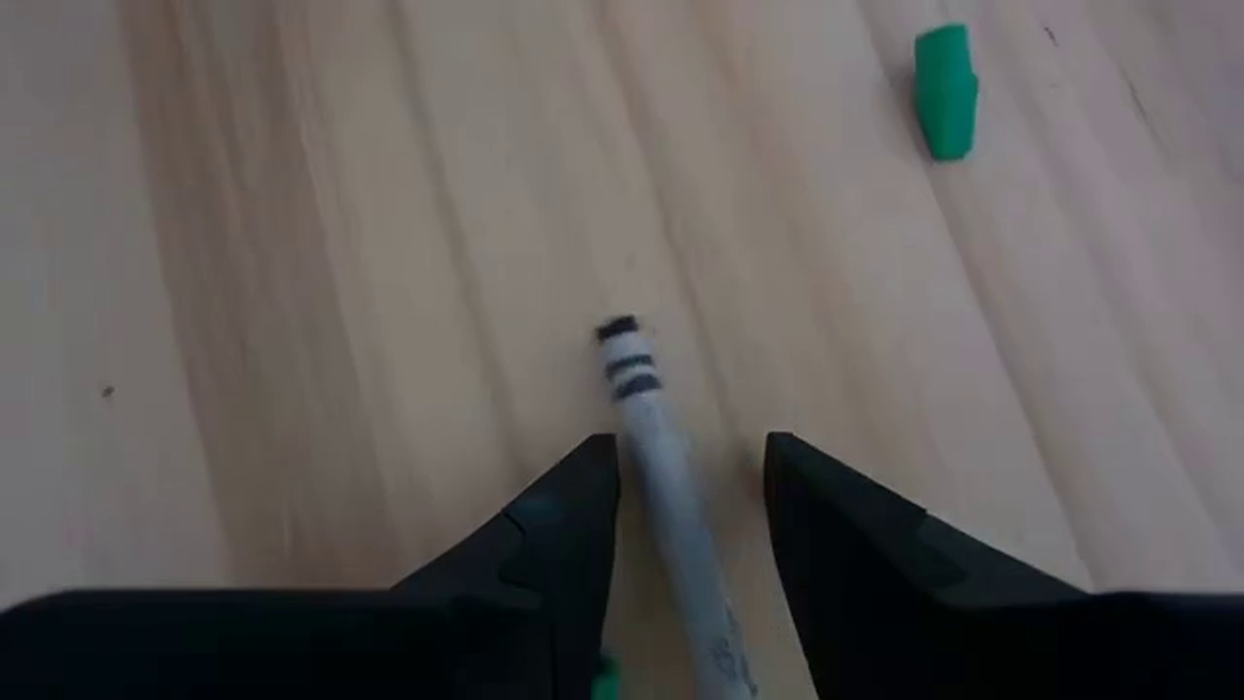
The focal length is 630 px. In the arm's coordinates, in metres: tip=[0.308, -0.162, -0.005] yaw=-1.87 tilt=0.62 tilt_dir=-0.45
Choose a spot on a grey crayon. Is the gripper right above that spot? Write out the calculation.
Grey crayon: pixel (652, 438)
Where the gripper would land: (691, 460)
Error right in the image ≈ -0.006 m
Error up in the image ≈ 0.003 m
Image right, in the arm's axes = (cos(yaw), sin(yaw)) = (cos(-1.87), sin(-1.87)) = (-0.295, -0.956)
Image up, in the arm's axes = (-sin(yaw), cos(yaw)) = (0.956, -0.295)
Move = error right × image right + error up × image up = -0.006 × (-0.295, -0.956) + 0.003 × (0.956, -0.295) = (0.005, 0.005) m
Target = tip + move = (0.308, -0.162) + (0.005, 0.005) = (0.313, -0.157) m
Length of the move = √(0.005² + 0.005²) = 0.007 m
Lined up (within 0.02 m)? 0.007 < 0.02, so yes
